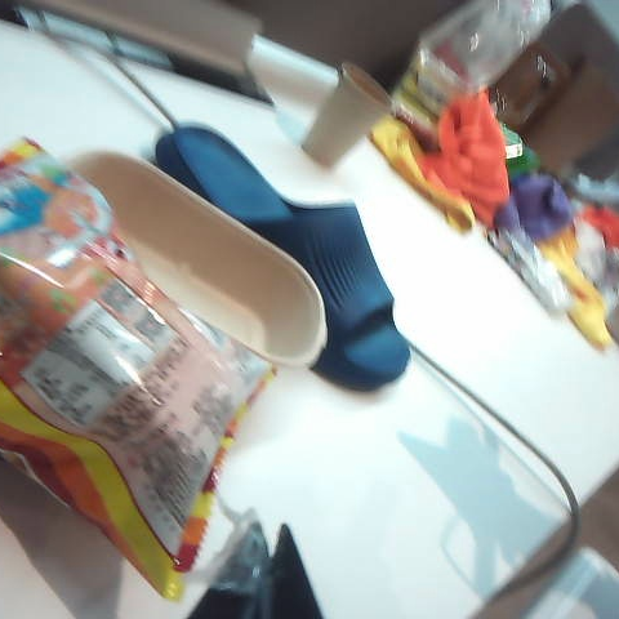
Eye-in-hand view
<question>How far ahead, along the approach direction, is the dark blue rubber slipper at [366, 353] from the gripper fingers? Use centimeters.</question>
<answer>Roughly 31.1 cm ahead of the tips.</answer>
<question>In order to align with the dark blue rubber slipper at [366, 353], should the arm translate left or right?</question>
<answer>It's right for the dark blue rubber slipper at [366, 353].</answer>
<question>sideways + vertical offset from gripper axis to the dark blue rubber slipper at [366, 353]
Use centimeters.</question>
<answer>To line the gripper up with the dark blue rubber slipper at [366, 353] in its own frame, it should move 3.9 cm to the right and 16.6 cm down.</answer>
